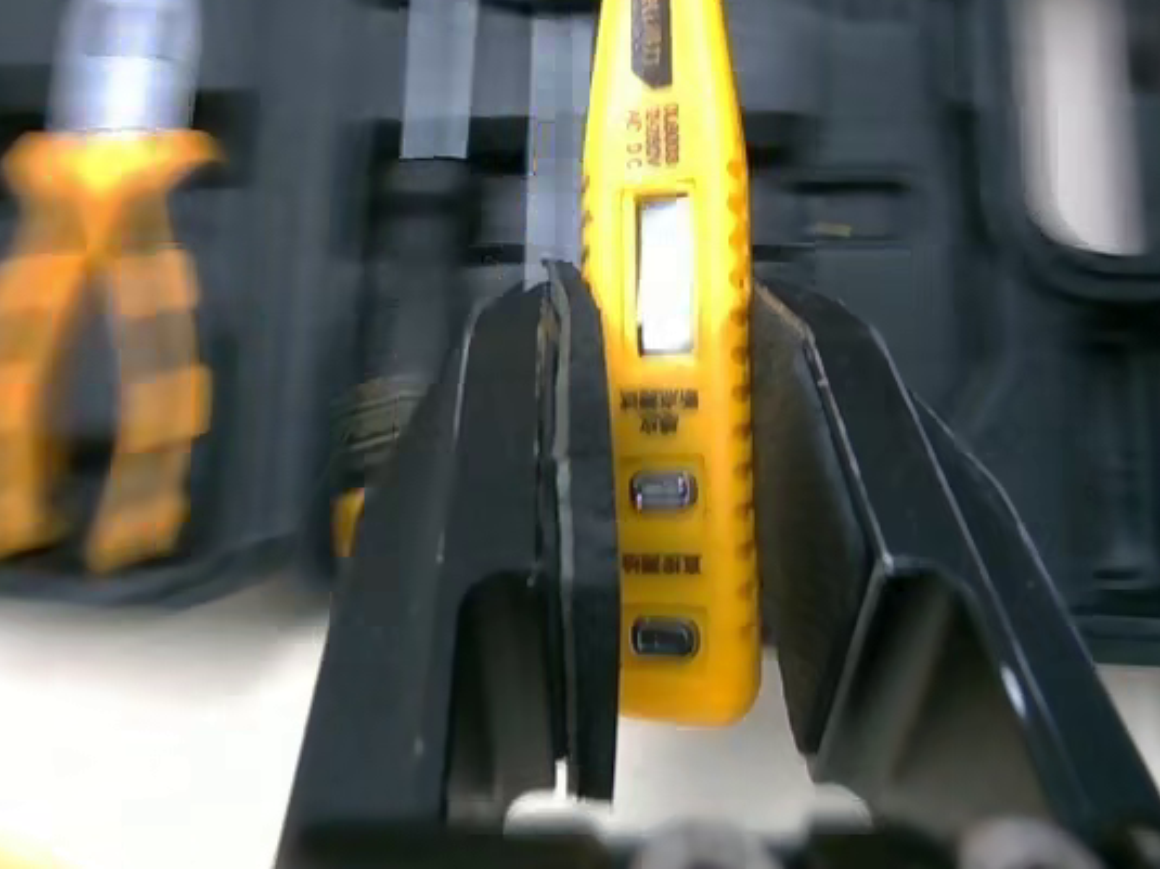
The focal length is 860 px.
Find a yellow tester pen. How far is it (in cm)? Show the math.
Location: (666, 241)
Edge pixels: (588, 278), (749, 274)
Apparent size = √((749 − 588)² + (278 − 274)²) = 161 px
Actual size ≈ 1.6 cm
Depth = focal length × actual size / apparent size = 860 × 1.6 / 161 = 8.5 cm
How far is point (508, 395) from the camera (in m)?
0.066
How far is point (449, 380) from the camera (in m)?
0.069
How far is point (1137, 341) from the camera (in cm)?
17.8
